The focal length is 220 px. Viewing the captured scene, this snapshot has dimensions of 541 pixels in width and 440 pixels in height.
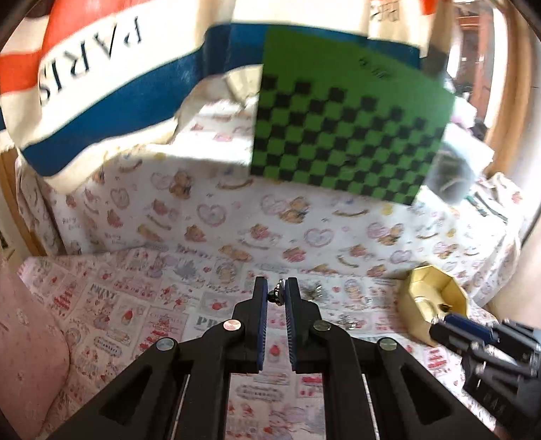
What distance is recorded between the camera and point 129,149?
0.214 metres

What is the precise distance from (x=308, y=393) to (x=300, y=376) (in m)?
0.021

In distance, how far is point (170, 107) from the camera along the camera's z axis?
188 millimetres

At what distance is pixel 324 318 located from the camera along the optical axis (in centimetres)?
23.8

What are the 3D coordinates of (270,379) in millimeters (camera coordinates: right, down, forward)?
(0, 156, 170)

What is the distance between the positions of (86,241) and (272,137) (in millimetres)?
391

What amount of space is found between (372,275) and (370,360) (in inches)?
10.47

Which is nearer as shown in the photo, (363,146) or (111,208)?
(363,146)

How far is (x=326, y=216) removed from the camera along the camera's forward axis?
0.791ft

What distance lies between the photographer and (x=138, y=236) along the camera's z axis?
0.280m

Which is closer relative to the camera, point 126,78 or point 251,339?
point 251,339

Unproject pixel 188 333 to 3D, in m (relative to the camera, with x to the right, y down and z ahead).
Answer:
(-0.087, 0.119, 0.195)

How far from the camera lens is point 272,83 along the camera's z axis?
140mm

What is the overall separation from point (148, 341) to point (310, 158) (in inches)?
9.69

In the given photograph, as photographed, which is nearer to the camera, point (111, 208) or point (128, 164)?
point (128, 164)

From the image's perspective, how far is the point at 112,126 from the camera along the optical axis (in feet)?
0.546

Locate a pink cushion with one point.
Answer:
(24, 345)

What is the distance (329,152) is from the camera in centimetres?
17.2
